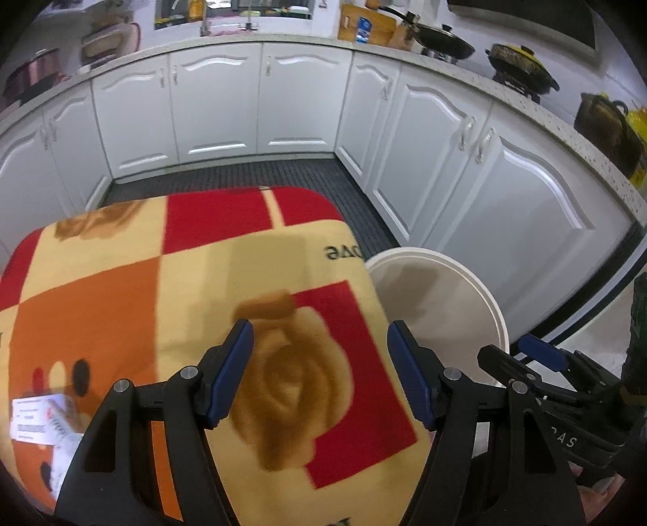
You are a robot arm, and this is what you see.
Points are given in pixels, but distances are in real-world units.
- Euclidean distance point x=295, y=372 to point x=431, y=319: 362 millimeters.
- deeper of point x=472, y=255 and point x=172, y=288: Point x=472, y=255.
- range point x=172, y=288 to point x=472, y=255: 704 millimeters.
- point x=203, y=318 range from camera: 188 millimeters.
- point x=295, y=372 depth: 174 millimeters.
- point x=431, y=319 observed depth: 447 millimeters.
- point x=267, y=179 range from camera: 1233 millimeters.
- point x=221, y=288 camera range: 209 millimeters.
